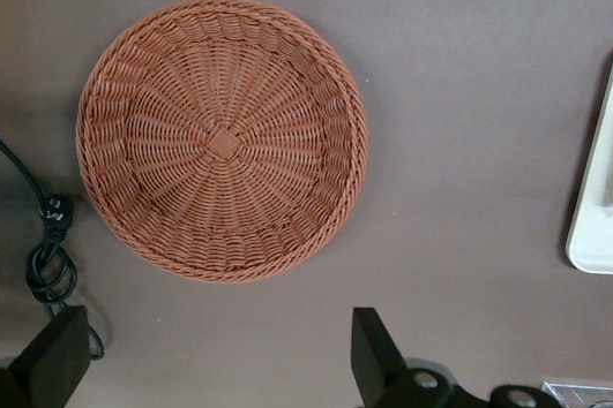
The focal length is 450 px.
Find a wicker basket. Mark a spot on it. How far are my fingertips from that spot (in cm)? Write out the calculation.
Where the fingertips would meet: pixel (223, 314), depth: about 16.3 cm
Wicker basket: pixel (222, 129), depth: about 48.6 cm
Forward = object depth - fingertip depth = 48.6 - 16.3 = 32.3 cm
Right of the fingertips: about -2.6 cm
Down from the fingertips: about -9.7 cm
Distance = sqrt(forward^2 + right^2 + down^2) = sqrt(32.3^2 + (-2.6)^2 + (-9.7)^2) = 33.8 cm
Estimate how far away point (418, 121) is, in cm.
49.1
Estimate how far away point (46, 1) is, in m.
0.47
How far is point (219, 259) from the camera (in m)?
0.50
